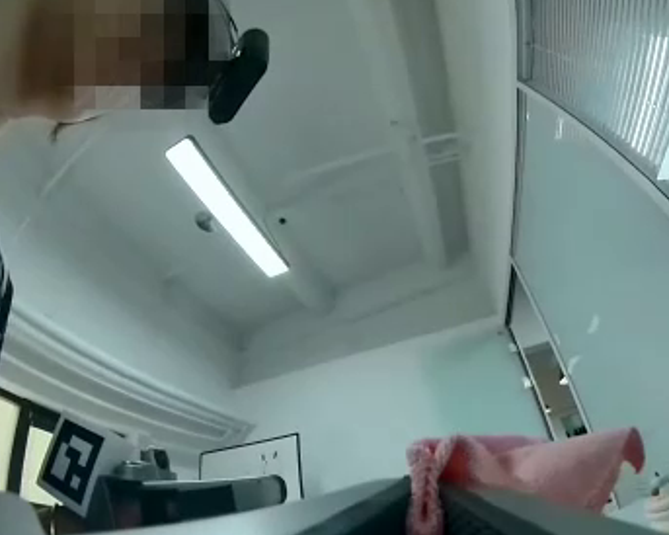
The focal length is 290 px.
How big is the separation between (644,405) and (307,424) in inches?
105.82

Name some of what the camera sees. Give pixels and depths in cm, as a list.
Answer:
- cloth (426,534): 7.1 cm

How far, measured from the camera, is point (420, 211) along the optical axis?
265.6 centimetres

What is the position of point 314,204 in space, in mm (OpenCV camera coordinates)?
(-183, -570, 2768)

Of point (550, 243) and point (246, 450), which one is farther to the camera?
point (246, 450)

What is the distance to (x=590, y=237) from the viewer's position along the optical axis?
2.563 feet

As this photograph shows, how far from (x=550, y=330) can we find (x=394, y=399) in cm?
153.5

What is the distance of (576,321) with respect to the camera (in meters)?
0.97

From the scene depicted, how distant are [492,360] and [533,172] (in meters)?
1.69

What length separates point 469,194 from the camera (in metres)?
2.41

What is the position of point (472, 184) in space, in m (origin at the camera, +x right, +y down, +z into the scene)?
(1.054, -0.702, 2.172)

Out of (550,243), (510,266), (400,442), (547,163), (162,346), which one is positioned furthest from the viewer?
(162,346)

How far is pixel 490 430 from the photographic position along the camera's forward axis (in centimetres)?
181.7

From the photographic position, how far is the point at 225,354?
3.49 meters

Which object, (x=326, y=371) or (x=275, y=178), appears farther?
(x=326, y=371)

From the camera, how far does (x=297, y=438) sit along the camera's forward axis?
2.18 meters

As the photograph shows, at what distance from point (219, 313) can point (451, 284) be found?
269.5cm

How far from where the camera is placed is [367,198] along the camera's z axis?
273.4cm
